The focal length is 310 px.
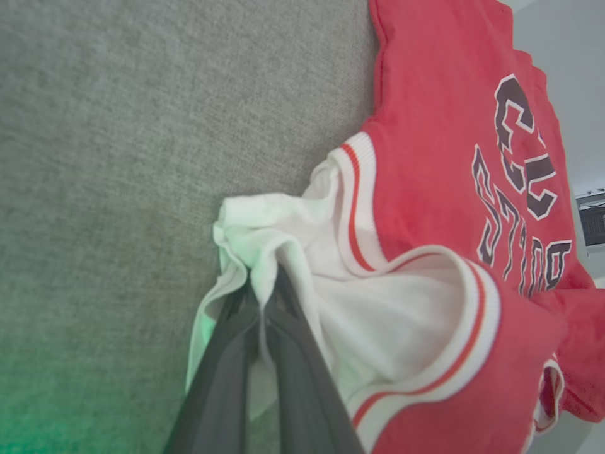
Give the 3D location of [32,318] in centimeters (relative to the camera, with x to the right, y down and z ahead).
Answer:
(-5.5, 1.9, 5.6)

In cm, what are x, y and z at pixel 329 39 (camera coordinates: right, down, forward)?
(1.0, -6.9, 11.3)

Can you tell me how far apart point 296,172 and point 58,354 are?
7.6 centimetres

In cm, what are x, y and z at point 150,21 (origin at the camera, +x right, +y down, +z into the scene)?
(-3.9, -5.3, 7.3)

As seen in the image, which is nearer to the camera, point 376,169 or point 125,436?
point 125,436

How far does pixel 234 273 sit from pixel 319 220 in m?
0.030

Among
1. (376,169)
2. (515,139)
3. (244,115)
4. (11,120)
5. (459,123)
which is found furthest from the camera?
(515,139)

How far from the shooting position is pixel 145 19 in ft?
0.237

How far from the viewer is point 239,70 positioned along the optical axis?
8.8 cm

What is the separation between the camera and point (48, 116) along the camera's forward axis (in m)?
0.059

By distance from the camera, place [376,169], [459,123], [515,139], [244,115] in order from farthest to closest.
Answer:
[515,139] → [459,123] → [376,169] → [244,115]

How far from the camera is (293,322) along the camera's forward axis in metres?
0.074

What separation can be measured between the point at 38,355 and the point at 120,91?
61 mm

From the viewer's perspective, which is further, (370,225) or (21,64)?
(370,225)

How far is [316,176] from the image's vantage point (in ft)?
0.330

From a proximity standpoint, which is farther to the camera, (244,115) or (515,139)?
(515,139)

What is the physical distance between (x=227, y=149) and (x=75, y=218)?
41 mm

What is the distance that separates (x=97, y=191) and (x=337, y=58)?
9.5 centimetres

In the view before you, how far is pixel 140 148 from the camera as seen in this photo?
0.229 feet

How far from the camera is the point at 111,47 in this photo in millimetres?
67

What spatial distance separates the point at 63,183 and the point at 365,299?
81 millimetres

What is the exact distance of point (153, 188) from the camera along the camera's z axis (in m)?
0.071

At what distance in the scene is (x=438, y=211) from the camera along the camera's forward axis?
0.137 m
